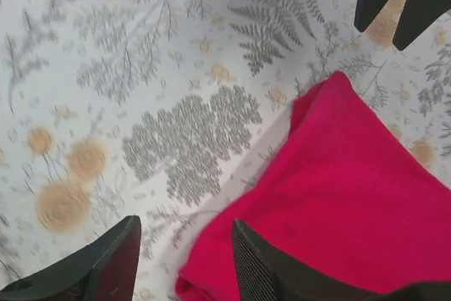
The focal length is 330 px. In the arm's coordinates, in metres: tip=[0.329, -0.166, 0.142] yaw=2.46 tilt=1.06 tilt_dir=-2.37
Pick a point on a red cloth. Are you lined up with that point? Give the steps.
Red cloth: at (342, 200)
Where the gripper would land if lowered straight down: (152, 231)
Offset right in the image ≈ 0.159 m
Offset up in the image ≈ 0.027 m
Image right, in the arm's axes = (cos(yaw), sin(yaw)) = (cos(2.46), sin(2.46)) = (-0.777, 0.630)
Image up, in the arm's axes = (-sin(yaw), cos(yaw)) = (-0.630, -0.777)
Move = offset right * image right + offset up * image up = 0.159 * (-0.777, 0.630) + 0.027 * (-0.630, -0.777) = (-0.141, 0.079) m
Goal = tip + move = (0.329, -0.166) + (-0.141, 0.079) = (0.188, -0.087) m
Length of the move = sqrt((-0.141)^2 + 0.079^2) = 0.162 m
Lined up (within 0.02 m)? 0.162 >= 0.02, so no
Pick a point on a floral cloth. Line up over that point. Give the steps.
Floral cloth: at (88, 103)
Where the gripper would land if lowered straight down: (152, 231)
Offset right in the image ≈ -0.055 m
Offset up in the image ≈ 0.103 m
Image right, in the arm's axes = (cos(yaw), sin(yaw)) = (cos(2.46), sin(2.46)) = (-0.777, 0.630)
Image up, in the arm's axes = (-sin(yaw), cos(yaw)) = (-0.630, -0.777)
Move = offset right * image right + offset up * image up = -0.055 * (-0.777, 0.630) + 0.103 * (-0.630, -0.777) = (-0.022, -0.115) m
Goal = tip + move = (0.329, -0.166) + (-0.022, -0.115) = (0.307, -0.281) m
Length of the move = sqrt((-0.022)^2 + (-0.115)^2) = 0.117 m
Already lined up (within 0.02 m)? 0.117 >= 0.02, so no
